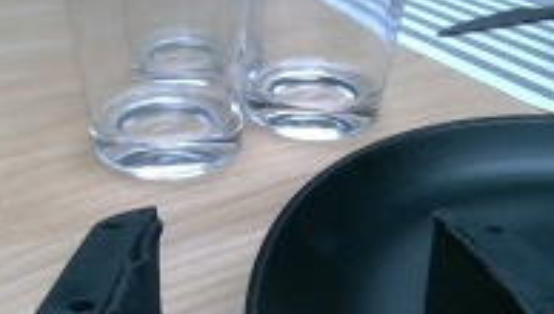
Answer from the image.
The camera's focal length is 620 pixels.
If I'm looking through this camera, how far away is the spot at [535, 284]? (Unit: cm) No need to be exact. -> 8 centimetres
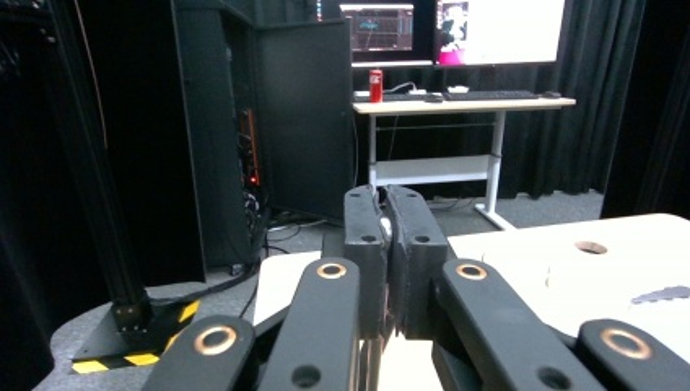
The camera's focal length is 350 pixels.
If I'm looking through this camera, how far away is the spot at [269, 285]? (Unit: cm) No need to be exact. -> 52 centimetres
